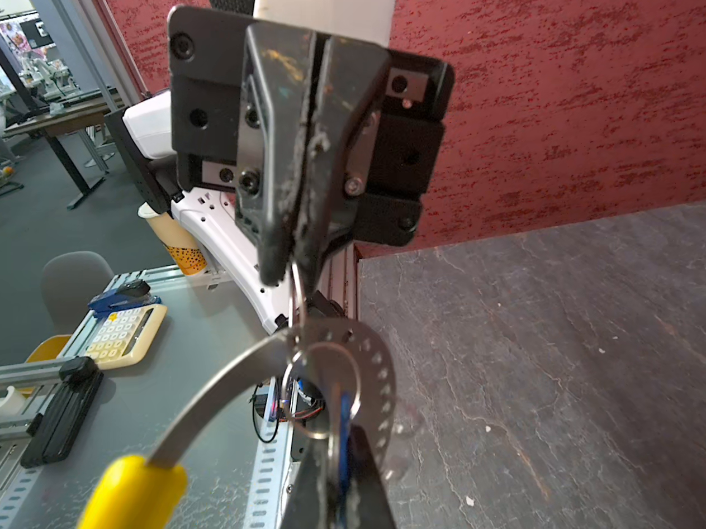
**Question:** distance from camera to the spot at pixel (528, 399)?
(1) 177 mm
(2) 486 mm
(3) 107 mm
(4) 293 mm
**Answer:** (2)

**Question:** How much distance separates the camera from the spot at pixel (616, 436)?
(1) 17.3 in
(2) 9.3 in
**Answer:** (1)

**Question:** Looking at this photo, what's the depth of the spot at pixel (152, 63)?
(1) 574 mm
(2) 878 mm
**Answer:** (1)

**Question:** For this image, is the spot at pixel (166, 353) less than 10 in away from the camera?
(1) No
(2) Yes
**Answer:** (1)

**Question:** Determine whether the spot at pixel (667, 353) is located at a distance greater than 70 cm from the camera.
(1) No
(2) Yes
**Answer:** (1)

